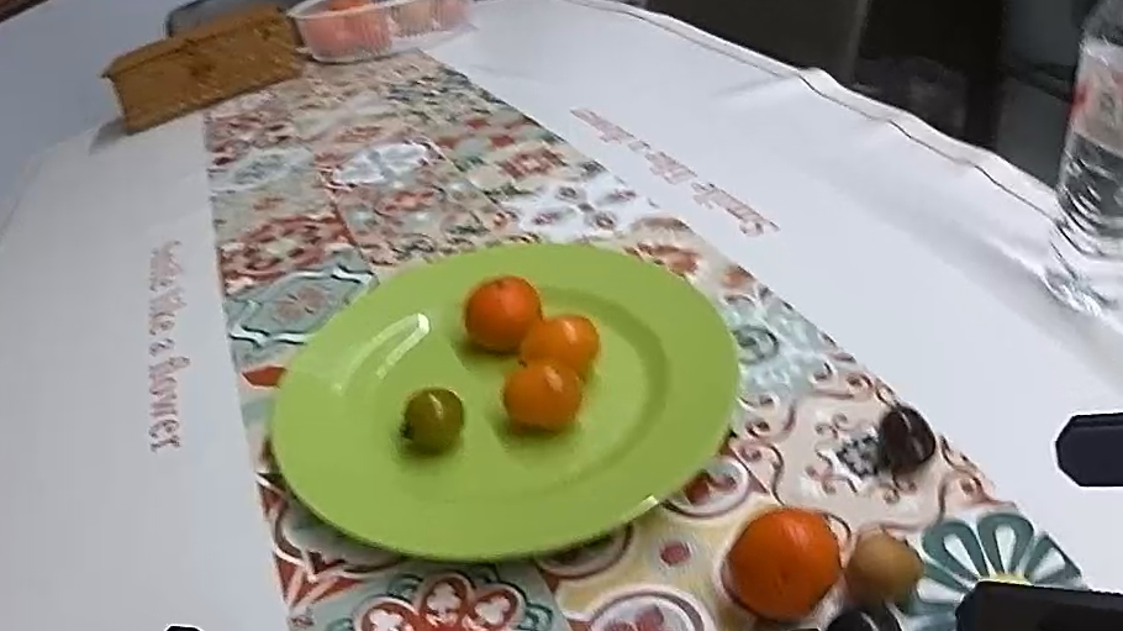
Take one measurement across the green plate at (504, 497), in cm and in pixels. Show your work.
True size: about 21.5 cm
Opposite edges: (273, 451), (735, 355)
Size in the image = sqrt((735 - 273)^2 + (451 - 355)^2) = 472 px
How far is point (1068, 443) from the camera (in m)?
0.151
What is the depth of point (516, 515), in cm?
29.4
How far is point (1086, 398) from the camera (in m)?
0.302
